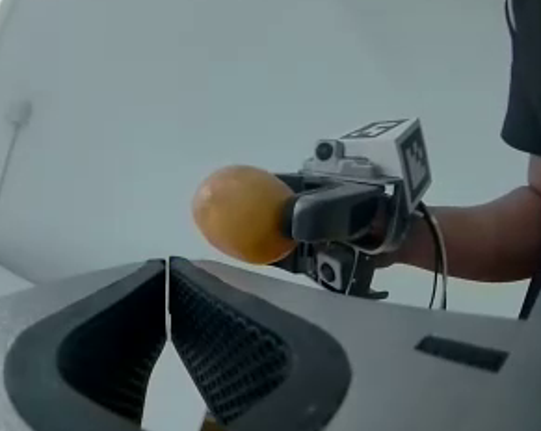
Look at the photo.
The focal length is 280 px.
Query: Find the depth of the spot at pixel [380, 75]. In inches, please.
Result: 34.0 inches
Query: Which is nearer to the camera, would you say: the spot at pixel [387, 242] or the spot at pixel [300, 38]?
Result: The spot at pixel [387, 242]
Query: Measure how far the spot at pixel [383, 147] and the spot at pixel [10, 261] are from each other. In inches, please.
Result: 41.2 inches
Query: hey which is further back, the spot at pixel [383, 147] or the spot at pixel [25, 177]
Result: The spot at pixel [25, 177]
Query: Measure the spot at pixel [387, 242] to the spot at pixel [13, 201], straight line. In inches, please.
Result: 40.1 inches
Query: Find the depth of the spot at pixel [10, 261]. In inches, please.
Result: 27.2 inches
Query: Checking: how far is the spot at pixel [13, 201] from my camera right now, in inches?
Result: 27.1 inches
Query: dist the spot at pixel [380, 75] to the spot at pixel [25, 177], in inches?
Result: 48.3 inches
